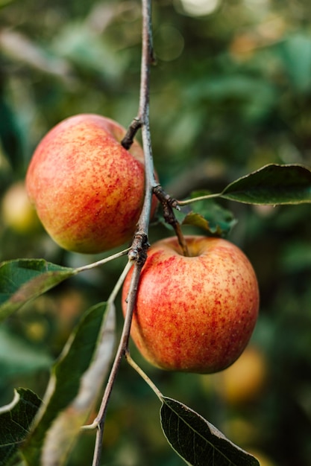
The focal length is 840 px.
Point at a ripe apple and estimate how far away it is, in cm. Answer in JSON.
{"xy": [194, 304], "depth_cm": 42.3}
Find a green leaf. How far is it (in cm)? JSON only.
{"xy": [72, 388], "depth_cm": 40.0}
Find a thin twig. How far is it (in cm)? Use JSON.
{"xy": [171, 216], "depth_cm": 44.3}
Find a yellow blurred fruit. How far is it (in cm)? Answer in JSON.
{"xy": [239, 379], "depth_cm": 87.7}
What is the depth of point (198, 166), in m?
0.833
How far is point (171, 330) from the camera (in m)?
0.427
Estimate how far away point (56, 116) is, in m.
0.877
